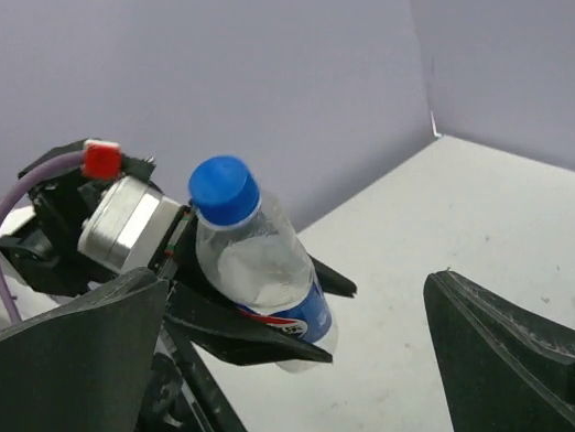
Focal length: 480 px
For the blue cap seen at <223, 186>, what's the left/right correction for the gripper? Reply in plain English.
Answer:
To be in line with the blue cap seen at <223, 186>, the fingertips should slide 3.2 cm to the left.
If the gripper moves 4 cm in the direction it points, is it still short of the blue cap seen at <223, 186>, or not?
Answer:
yes
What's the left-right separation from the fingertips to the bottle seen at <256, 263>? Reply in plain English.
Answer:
The left-right offset of the bottle seen at <256, 263> with respect to the end effector is 2.1 cm to the left.
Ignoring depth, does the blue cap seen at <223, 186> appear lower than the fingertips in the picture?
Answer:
No.
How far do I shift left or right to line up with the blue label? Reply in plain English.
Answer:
The left-right offset of the blue label with respect to the end effector is 0.4 cm to the right.
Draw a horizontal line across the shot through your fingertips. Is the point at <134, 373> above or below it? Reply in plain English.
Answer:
In the shot, the point at <134, 373> is below the fingertips.
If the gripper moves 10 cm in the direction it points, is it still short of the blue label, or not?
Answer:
no
